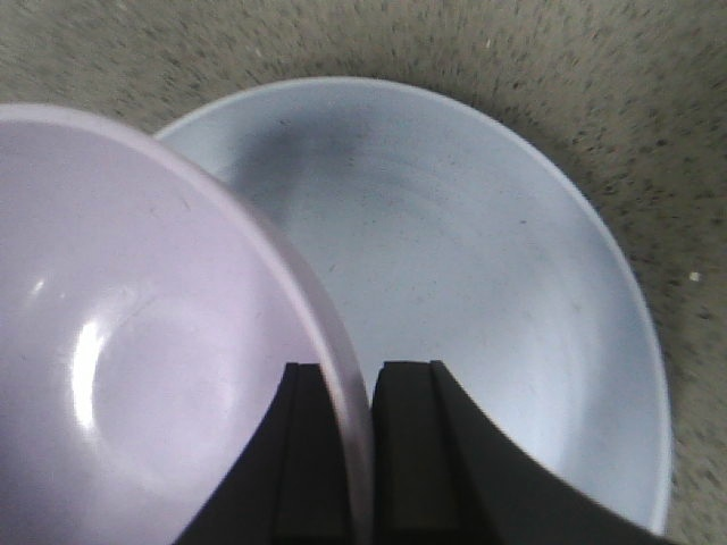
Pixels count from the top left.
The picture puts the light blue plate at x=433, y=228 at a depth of 20.4 cm.
